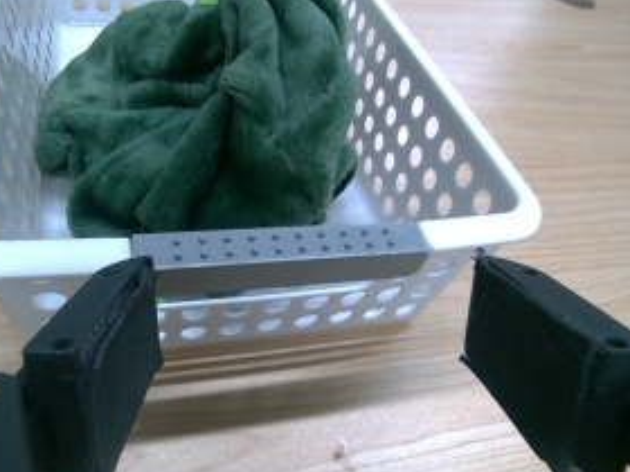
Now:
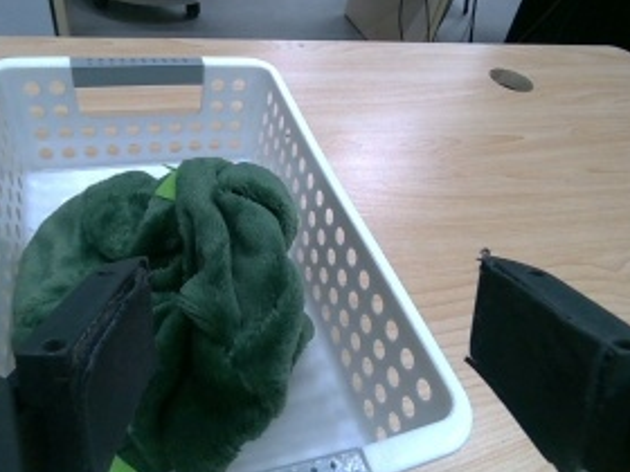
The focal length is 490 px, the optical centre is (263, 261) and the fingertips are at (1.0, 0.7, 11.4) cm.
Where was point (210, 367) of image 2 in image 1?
[251, 146]
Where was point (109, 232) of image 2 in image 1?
[144, 46]
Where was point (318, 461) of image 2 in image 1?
[368, 228]
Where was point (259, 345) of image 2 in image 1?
[306, 126]
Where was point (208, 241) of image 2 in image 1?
[254, 25]
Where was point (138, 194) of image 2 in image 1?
[176, 16]
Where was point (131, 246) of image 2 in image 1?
[168, 54]
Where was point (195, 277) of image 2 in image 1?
[239, 57]
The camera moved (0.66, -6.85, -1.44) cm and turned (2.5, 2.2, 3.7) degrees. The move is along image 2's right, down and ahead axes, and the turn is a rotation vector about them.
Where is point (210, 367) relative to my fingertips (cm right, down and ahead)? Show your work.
In image 1: (251, 146)
Lens distortion: small
With the camera's turn undone = (251, 146) rotated by (-2.5, -2.2, -3.7) degrees = (226, 170)
Parallax in y = 170 - 367 = -197 px
Pixels from centre = 170 - 261 = -91 px
Depth = (focal length * move down - pixels from centre * move ahead) / parallax = (490 * (-6.85) - (-91) * (-1.44)) / (-197) = (-3356.5 - 131.04) / (-197) = -3487.54 / (-197) = 17.7 cm
Right of the camera = (x - centre x) * depth / focal length = (210 - 263) * 17.7 / 490 = -1.9 cm
Down from the camera = (y - centre y) * depth / focal length = (367 - 261) * 17.7 / 490 = 3.8 cm
From the fingertips = (right, down, depth) - fingertips = (-1.9, 3.8, 17.7) - (1.0, 0.7, 11.4) = (-2.9, 3.1, 6.3) cm
Between the fingers? no
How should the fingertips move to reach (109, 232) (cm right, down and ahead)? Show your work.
In image 1: (144, 46)
Lens distortion: small
With the camera's turn undone = (144, 46) rotated by (-2.5, -2.2, -3.7) degrees = (113, 78)
Parallax in y = 78 - 232 = -154 px
Pixels from centre = 78 - 261 = -183 px
Depth = (focal length * move down - pixels from centre * move ahead) / parallax = (490 * (-6.85) - (-183) * (-1.44)) / (-154) = (-3356.5 - 263.52) / (-154) = -3620.02 / (-154) = 23.5 cm
Right of the camera = (x - centre x) * depth / focal length = (109 - 263) * 23.5 / 490 = -7.4 cm
Down from the camera = (y - centre y) * depth / focal length = (232 - 261) * 23.5 / 490 = -1.4 cm
From the fingertips = (right, down, depth) - fingertips = (-7.4, -1.4, 23.5) - (1.0, 0.7, 11.4) = (-8.4, -2.1, 12.1) cm
Between the fingers? no
